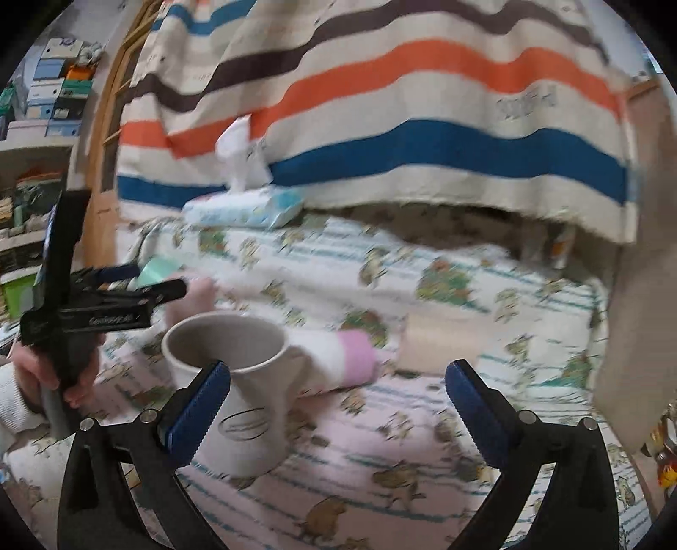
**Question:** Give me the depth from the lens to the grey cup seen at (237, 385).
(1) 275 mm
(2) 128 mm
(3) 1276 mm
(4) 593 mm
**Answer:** 2

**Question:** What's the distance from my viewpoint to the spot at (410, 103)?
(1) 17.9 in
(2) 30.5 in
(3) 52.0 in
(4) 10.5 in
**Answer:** 4

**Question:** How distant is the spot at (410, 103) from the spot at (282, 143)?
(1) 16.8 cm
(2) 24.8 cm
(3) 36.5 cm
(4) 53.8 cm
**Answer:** 2

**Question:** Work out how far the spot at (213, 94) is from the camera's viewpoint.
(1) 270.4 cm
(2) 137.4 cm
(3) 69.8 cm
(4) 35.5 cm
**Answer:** 4

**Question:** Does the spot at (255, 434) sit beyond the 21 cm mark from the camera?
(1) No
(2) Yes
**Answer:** 1

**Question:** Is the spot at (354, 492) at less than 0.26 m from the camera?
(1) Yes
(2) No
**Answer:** 1

